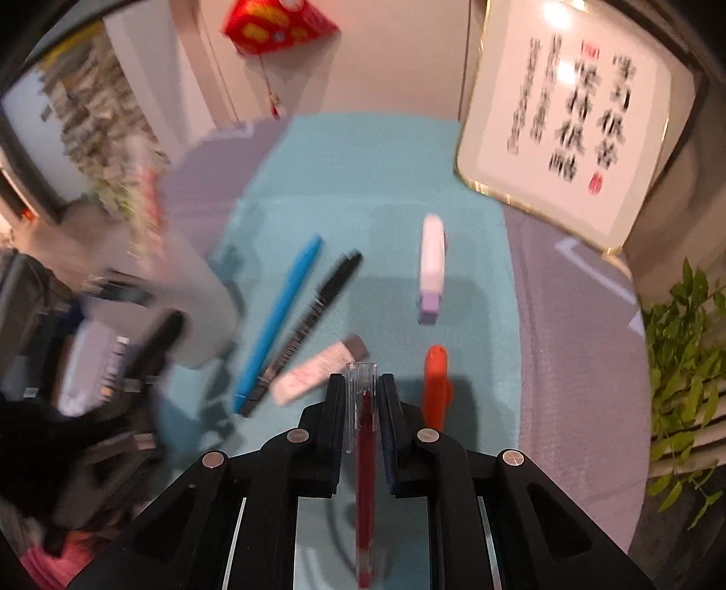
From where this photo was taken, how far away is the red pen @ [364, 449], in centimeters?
approx. 11.1 cm
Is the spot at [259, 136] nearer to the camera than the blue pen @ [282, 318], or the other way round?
the blue pen @ [282, 318]
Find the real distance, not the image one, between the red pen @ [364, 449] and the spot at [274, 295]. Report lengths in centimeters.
approx. 12.8 cm
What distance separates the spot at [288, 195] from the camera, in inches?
approx. 9.6 in
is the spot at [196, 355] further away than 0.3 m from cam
no
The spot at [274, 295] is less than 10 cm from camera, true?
no
